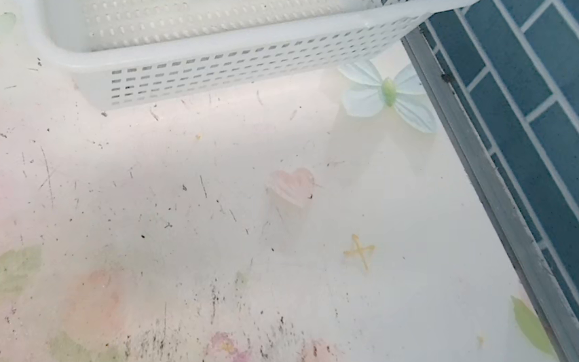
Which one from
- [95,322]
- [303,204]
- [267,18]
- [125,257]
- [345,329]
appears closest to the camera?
[95,322]

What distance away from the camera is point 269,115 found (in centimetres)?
40.8

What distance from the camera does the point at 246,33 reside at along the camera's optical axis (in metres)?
0.300

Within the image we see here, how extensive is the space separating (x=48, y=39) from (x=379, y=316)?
0.943ft

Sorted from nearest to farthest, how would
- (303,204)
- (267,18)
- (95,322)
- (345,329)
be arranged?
(95,322)
(345,329)
(303,204)
(267,18)

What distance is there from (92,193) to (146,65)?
0.103 metres

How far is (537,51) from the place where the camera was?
1.489ft

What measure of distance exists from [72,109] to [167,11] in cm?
13.7

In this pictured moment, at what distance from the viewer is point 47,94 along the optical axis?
35.0 cm

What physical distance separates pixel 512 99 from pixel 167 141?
0.324 metres

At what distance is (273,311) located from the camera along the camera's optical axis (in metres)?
0.336

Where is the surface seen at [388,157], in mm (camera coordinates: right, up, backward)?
(78, 20, -425)

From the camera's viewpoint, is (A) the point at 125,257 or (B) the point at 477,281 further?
(B) the point at 477,281

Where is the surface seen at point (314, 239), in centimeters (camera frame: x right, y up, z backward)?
(1.4, -4.1, -37.0)

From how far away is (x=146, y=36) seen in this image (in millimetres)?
404

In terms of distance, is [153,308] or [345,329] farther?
[345,329]

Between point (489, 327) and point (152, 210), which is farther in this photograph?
point (489, 327)

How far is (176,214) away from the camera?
0.343m

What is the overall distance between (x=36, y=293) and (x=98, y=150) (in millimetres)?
112

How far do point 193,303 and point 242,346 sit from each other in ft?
0.136

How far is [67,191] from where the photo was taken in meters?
0.322

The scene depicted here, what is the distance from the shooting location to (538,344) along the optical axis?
39.0cm

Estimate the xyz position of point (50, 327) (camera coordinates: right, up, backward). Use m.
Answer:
(-0.158, -0.091, -0.282)
